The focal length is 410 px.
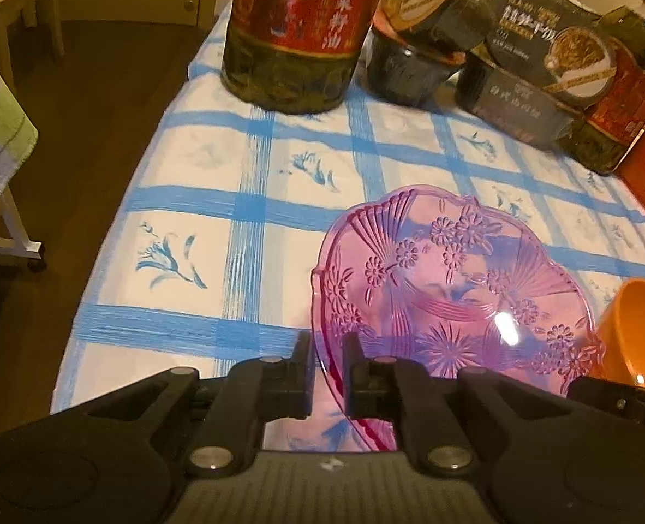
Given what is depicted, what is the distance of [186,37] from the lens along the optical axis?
4.800 feet

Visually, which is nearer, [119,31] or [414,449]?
[414,449]

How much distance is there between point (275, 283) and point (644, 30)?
2.107 feet

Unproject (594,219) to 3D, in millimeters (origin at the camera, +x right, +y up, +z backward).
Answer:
(375, 54, -469)

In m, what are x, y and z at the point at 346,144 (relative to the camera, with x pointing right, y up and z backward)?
(0.025, 0.123, -0.415)

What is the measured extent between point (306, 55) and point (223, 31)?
26.8cm

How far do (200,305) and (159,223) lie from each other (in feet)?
0.263

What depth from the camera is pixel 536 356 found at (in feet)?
0.717

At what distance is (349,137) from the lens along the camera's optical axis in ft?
1.389

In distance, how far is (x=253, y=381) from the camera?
0.091 m

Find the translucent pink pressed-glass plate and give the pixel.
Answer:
(451,290)

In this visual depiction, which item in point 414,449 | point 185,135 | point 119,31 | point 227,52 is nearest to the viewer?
point 414,449

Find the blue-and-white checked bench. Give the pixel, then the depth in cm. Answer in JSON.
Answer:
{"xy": [244, 202], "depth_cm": 32.8}

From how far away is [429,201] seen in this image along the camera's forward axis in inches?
9.33

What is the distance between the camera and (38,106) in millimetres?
1025

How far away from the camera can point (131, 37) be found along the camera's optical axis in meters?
1.390

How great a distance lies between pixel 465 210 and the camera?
24.3 centimetres

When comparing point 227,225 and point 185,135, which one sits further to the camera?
point 185,135

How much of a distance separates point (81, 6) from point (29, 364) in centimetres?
165.3
